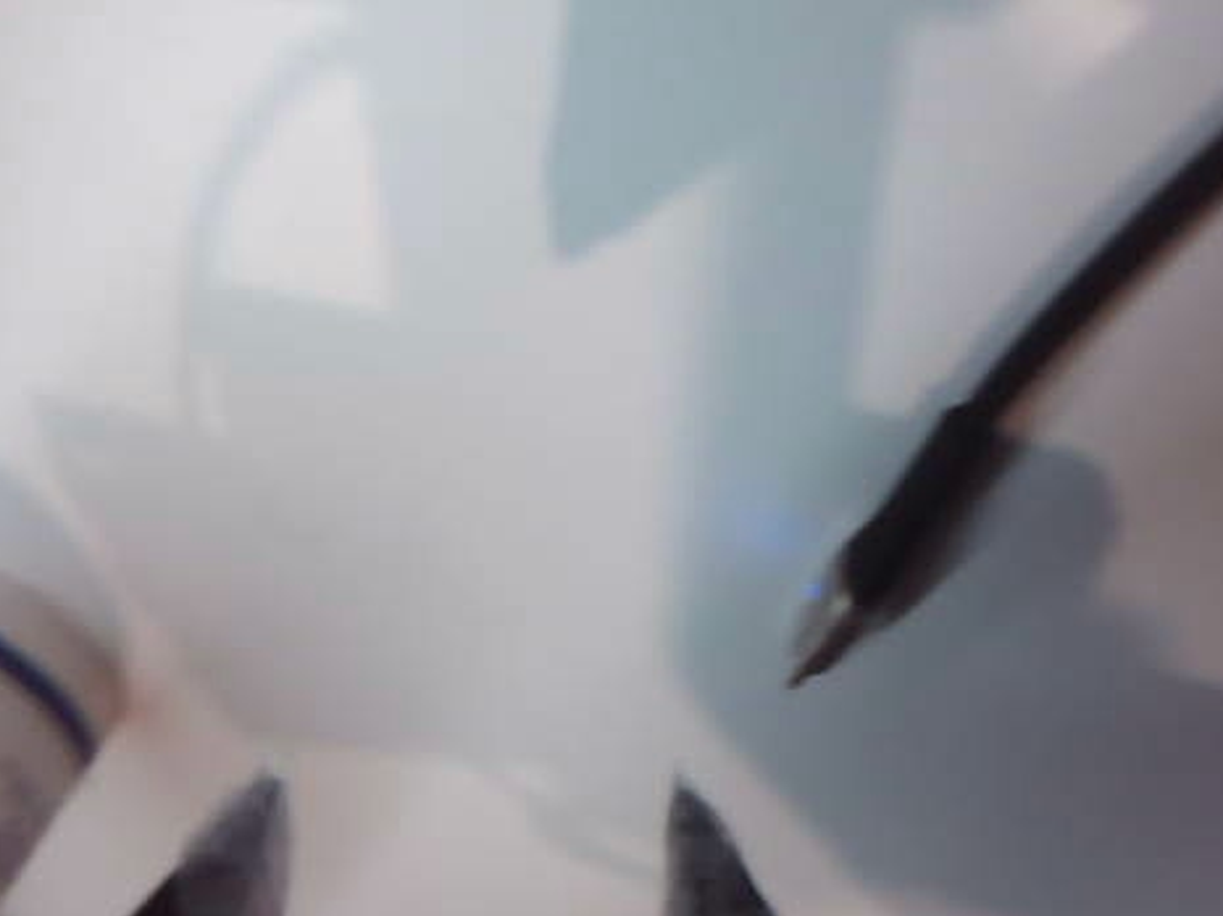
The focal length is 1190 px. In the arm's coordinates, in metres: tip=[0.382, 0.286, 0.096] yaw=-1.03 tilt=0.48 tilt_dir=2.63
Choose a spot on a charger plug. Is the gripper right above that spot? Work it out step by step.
Charger plug: at (885, 583)
Where the gripper would land: (725, 336)
Gap right in the picture ≈ 0.025 m
Gap up in the picture ≈ -0.019 m
Picture right, in the arm's axes = (cos(yaw), sin(yaw)) = (cos(-1.03), sin(-1.03)) = (0.515, -0.857)
Picture up, in the arm's axes = (-sin(yaw), cos(yaw)) = (0.857, 0.515)
Move = gap right * picture right + gap up * picture up = 0.025 * (0.515, -0.857) + (-0.019) * (0.857, 0.515) = (-0.003, -0.031) m
New position = tip + move = (0.382, 0.286) + (-0.003, -0.031) = (0.379, 0.255) m
Length of the move = sqrt((-0.003)^2 + (-0.031)^2) = 0.031 m
Lined up (within 0.02 m)? 0.031 >= 0.02, so no
